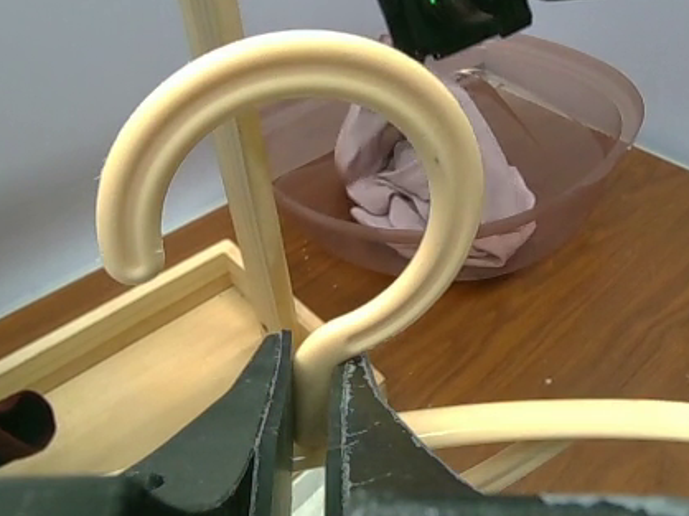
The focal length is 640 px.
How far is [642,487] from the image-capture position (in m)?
0.473

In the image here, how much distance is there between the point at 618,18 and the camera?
802 millimetres

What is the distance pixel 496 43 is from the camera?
81.4cm

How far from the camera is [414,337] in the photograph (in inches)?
23.45

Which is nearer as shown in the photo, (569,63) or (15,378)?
(15,378)

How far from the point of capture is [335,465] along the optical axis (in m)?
0.082

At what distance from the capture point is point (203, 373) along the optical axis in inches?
22.64

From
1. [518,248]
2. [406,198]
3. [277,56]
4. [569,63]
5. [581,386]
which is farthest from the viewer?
[569,63]

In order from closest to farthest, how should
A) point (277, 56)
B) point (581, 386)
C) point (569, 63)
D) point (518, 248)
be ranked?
point (277, 56) → point (581, 386) → point (518, 248) → point (569, 63)

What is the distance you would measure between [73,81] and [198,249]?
0.213 meters

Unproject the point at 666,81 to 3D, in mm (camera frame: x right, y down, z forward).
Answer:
(403, -221, 791)

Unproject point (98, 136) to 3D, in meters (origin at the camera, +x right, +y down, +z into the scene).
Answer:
(-0.257, -0.127, 0.669)

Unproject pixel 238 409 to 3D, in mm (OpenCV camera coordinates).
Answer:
(-17, 24, 100)

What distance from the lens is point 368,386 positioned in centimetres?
11.2

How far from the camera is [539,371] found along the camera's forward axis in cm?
55.6

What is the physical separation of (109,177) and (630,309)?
1.935 ft

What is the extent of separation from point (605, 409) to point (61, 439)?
1.621ft

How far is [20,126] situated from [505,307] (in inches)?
19.59

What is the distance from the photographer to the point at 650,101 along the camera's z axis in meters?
0.822

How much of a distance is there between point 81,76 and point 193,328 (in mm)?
272

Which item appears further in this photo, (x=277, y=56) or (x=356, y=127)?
(x=356, y=127)

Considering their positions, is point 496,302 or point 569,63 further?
point 569,63

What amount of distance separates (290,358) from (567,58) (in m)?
0.730
